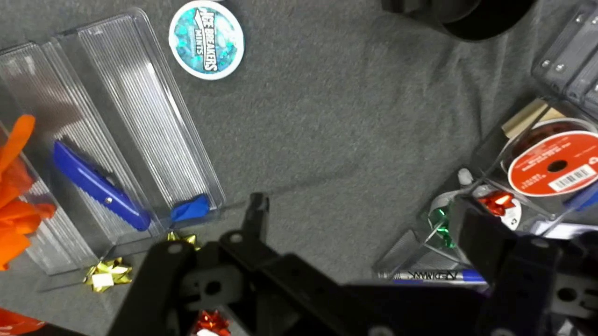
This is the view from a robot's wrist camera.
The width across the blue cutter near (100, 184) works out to 2.8 cm.
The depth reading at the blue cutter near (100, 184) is 43.0 cm.
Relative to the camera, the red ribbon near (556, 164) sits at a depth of 39.2 cm.
